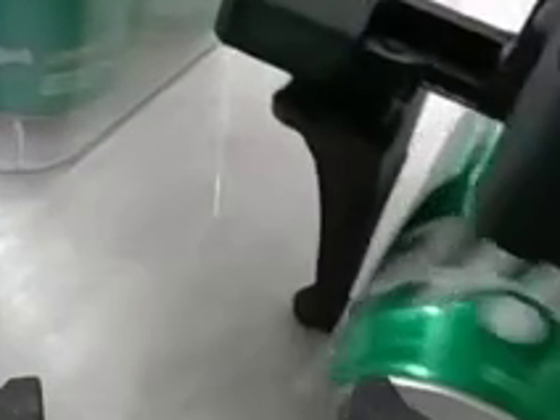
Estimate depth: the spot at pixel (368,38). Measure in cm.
Maybe 20.3 centimeters.
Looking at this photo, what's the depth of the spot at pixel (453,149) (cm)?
Its depth is about 23.2 centimeters.
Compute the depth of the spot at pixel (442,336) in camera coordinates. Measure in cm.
17.8 centimeters.
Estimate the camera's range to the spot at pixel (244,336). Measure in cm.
25.4 centimeters.
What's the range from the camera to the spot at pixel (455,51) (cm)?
Estimated at 21.1 centimeters.
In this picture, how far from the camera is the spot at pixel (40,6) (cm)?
I'd estimate 23.8 centimeters.
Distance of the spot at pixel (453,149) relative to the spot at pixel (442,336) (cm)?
~6.9 centimeters
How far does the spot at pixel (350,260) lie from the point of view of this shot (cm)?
It's 23.9 centimeters away.
